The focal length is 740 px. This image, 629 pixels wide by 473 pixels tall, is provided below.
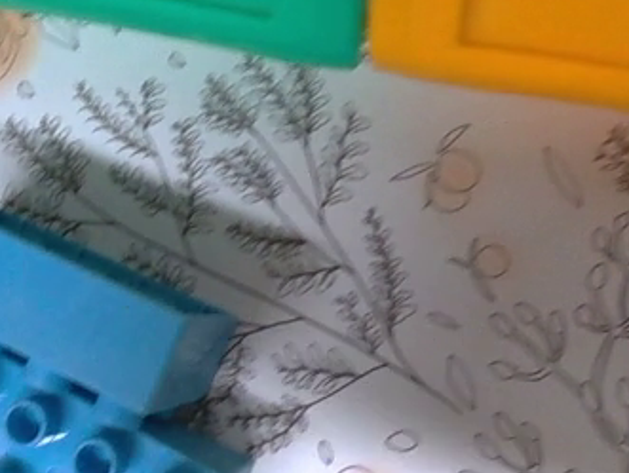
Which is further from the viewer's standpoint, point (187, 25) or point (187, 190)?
point (187, 190)

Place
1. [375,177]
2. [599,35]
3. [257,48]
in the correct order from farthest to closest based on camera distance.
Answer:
1. [375,177]
2. [257,48]
3. [599,35]

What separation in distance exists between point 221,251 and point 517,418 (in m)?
0.072

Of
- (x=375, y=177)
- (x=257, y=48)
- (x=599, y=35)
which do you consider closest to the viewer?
(x=599, y=35)

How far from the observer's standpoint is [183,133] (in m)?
0.170

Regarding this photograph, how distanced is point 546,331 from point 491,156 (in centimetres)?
3.8

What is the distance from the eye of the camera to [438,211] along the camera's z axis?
157 mm

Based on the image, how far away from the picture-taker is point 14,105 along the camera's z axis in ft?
0.586

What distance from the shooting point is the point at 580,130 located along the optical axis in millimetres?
153

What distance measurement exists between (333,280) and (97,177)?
60 mm

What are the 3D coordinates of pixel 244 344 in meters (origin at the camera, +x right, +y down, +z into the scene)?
(-0.015, 0.023, 0.161)

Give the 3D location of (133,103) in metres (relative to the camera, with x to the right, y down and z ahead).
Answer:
(-0.041, -0.031, 0.173)

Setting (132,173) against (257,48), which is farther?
(132,173)

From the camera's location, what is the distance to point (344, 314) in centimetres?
15.8

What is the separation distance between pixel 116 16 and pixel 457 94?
0.071 meters

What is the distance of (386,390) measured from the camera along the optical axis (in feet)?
0.507

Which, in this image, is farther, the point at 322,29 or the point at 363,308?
the point at 363,308

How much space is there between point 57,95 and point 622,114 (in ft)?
0.416

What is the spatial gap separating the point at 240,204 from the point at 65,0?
2.11 inches

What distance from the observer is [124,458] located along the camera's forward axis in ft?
0.460

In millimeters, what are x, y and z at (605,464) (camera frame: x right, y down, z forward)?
(58, 46, 145)

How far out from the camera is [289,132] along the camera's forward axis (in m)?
0.165

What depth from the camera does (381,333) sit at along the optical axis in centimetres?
15.6
